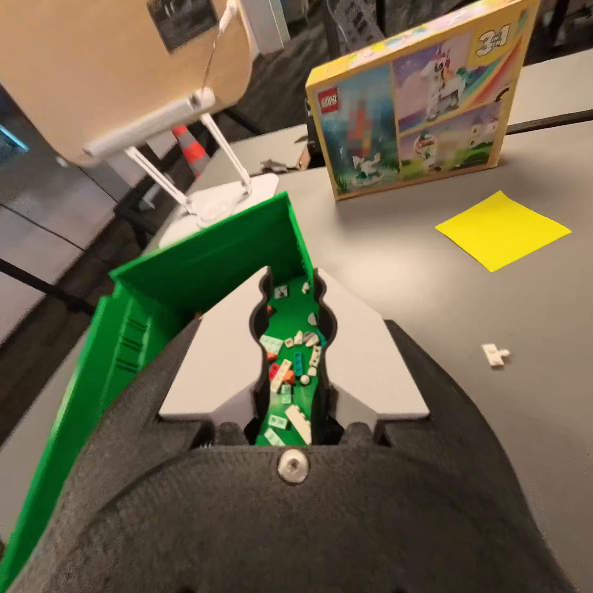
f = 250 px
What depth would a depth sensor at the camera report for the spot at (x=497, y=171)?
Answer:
It's about 29.2 centimeters away.
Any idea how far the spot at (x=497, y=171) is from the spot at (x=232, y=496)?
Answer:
That's roughly 39.4 centimeters.
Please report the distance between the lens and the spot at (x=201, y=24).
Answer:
About 26.0 centimeters from the camera.
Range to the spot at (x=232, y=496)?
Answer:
Its depth is about 4.6 centimeters.
